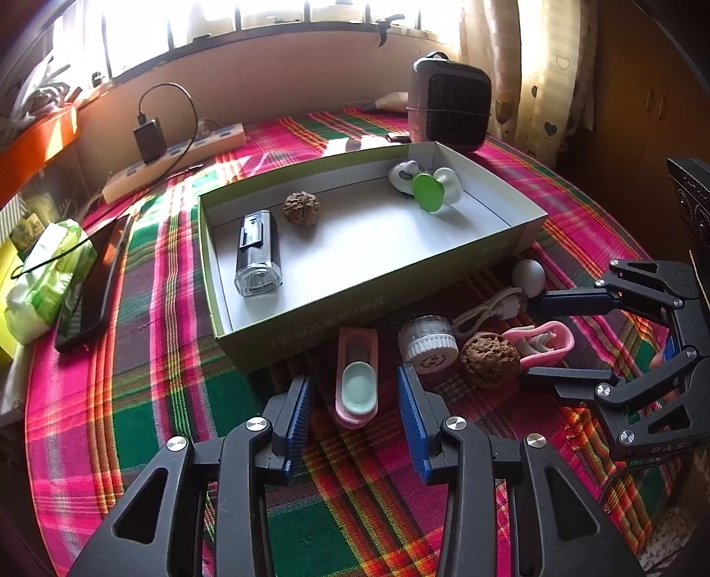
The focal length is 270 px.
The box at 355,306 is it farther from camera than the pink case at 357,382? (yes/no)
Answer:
Yes.
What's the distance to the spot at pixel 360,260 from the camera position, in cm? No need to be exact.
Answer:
18
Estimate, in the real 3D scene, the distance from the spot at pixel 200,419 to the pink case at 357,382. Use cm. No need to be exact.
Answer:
8
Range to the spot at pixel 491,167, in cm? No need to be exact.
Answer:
30
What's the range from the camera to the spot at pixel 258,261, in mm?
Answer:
149
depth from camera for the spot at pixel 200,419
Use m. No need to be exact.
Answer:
0.11
